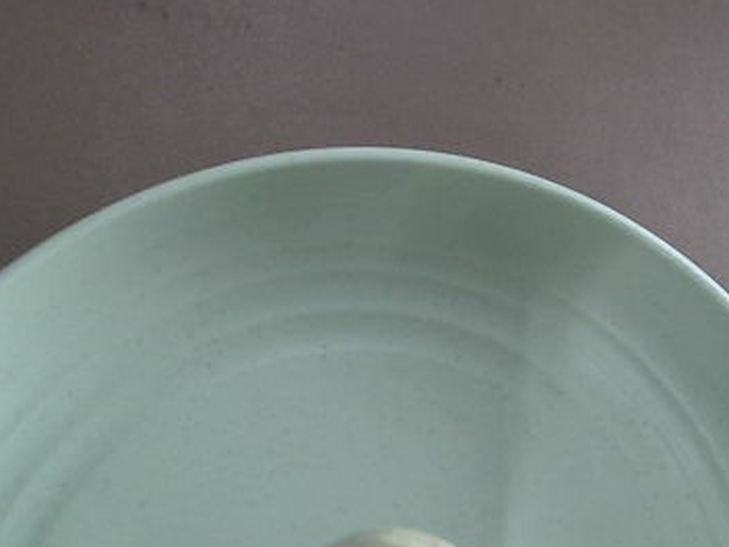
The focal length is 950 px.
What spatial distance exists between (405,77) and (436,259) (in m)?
0.047

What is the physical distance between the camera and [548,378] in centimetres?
21.3

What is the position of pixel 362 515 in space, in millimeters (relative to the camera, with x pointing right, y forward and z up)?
(0, 201, -50)

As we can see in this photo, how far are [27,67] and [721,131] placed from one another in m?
0.168

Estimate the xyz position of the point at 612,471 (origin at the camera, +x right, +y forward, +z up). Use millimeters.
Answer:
(54, 214, -43)

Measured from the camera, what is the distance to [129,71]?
0.674 ft

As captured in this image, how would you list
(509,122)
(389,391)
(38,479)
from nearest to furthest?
(38,479) < (389,391) < (509,122)

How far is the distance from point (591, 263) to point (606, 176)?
35mm

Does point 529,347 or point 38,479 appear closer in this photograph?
point 38,479

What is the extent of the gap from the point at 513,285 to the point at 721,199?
0.070m

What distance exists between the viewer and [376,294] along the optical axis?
0.204 metres

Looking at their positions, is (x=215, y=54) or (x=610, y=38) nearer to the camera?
(x=215, y=54)

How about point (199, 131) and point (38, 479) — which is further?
point (199, 131)

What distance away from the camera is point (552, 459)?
21.2 cm

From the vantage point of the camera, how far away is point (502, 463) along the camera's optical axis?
0.688ft

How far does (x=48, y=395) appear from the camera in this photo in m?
0.179

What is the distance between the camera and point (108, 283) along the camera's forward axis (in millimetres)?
179

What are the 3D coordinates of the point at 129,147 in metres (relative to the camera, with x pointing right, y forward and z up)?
(-0.051, 0.204, 0.027)

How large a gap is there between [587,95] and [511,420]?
0.270 feet

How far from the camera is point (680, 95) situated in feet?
0.791

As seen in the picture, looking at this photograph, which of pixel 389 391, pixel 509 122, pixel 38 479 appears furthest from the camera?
pixel 509 122

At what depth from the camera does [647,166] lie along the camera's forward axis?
236mm

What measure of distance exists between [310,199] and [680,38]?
11.6cm
